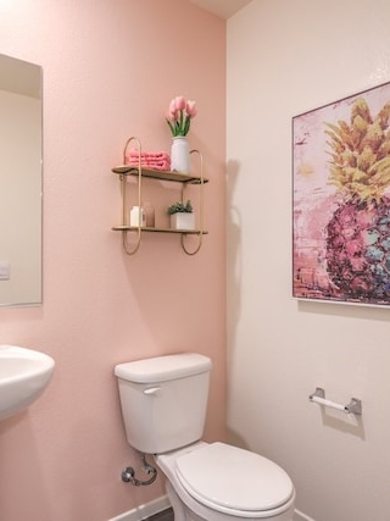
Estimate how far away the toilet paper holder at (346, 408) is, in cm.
149.0
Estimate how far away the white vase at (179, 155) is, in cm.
174.5
